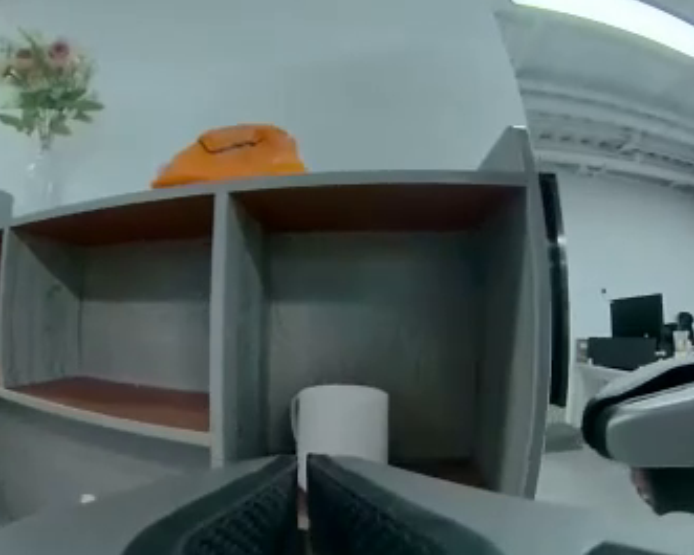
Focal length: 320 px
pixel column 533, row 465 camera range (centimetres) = 21.4
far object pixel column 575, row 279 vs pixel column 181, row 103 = pixel column 575, row 279
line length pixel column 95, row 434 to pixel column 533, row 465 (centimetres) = 56.1
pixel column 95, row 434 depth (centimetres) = 36.0
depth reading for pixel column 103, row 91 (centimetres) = 41.6
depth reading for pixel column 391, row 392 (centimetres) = 35.2
